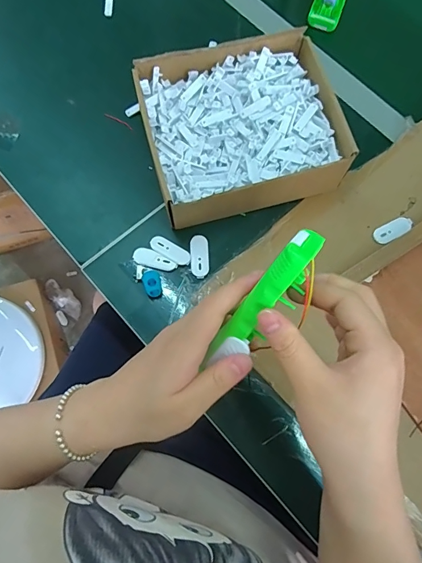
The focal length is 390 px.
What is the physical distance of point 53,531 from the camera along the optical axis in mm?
237

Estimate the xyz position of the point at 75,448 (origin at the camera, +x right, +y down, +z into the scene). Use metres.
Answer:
(-0.100, 0.123, 0.289)

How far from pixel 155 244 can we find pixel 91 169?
5.12 inches

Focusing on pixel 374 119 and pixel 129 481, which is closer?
pixel 129 481

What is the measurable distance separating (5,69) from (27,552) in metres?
0.54

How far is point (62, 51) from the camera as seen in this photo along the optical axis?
1.699ft

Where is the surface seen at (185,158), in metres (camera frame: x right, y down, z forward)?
(-0.029, -0.139, 0.441)

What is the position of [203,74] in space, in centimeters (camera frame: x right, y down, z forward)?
(-0.9, -23.8, 44.9)

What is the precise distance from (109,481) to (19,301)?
2.737 ft

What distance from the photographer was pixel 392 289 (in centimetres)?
42.4

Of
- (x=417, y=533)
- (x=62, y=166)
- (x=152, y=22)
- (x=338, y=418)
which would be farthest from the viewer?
(x=152, y=22)

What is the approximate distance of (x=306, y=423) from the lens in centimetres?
23.5

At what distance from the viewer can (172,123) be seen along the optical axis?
17.73 inches

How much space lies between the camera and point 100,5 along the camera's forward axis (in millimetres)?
538

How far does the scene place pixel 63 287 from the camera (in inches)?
44.40

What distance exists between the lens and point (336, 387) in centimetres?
22.4

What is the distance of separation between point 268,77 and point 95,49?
0.24 m

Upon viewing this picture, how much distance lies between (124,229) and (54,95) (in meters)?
0.21

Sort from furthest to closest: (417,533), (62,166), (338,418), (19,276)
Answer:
1. (19,276)
2. (62,166)
3. (417,533)
4. (338,418)

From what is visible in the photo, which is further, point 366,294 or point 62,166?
point 62,166

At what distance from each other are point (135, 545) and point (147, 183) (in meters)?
0.36

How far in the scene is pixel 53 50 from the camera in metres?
0.52

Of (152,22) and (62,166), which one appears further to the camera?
(152,22)
